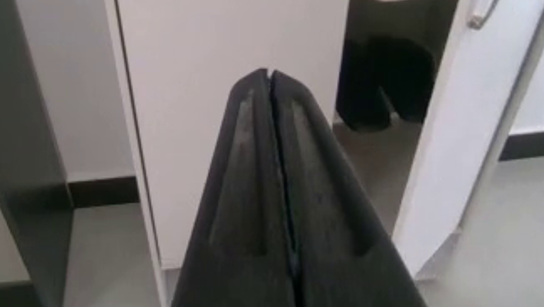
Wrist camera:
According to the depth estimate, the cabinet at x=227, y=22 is fifty-five centimetres from the camera.
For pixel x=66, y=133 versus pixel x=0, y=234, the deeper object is pixel x=66, y=133.
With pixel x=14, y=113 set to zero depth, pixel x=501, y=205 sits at thirty-six centimetres.
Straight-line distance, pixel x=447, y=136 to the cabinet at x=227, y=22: twenty-eight centimetres.
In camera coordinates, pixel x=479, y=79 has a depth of sixty-one centimetres.
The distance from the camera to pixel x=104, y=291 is ninety-three centimetres.
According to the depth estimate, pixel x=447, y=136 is sixty-three centimetres from the camera.
